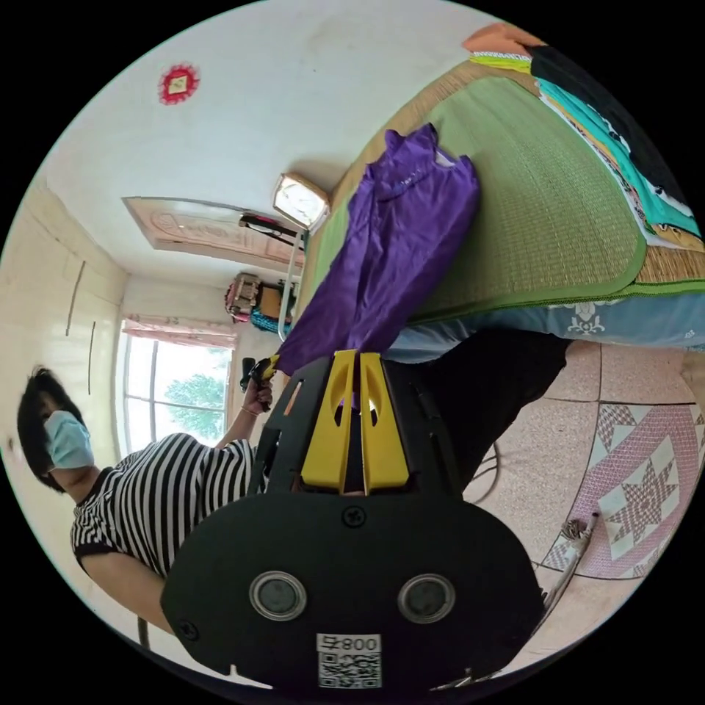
[INFO] point x=410, y=524 range from camera: 4.2 centimeters
[INFO] point x=200, y=214 range from camera: 110.2 centimeters
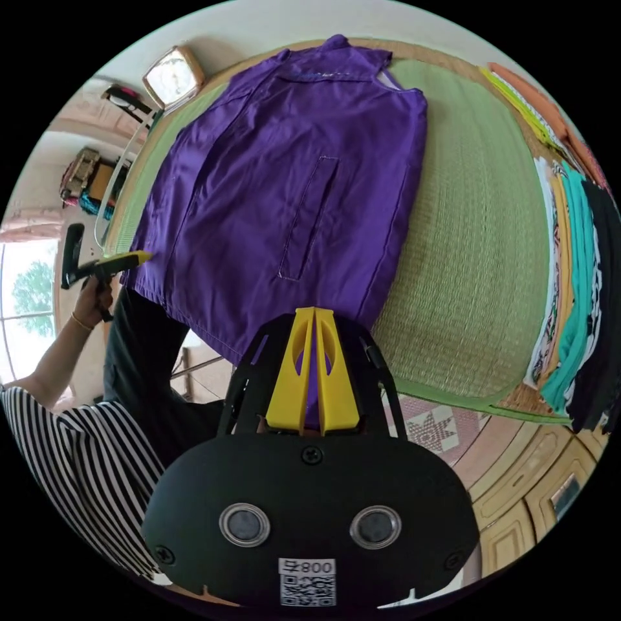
[INFO] point x=224, y=187 range from camera: 20.5 centimeters
[INFO] point x=328, y=165 range from camera: 16.9 centimeters
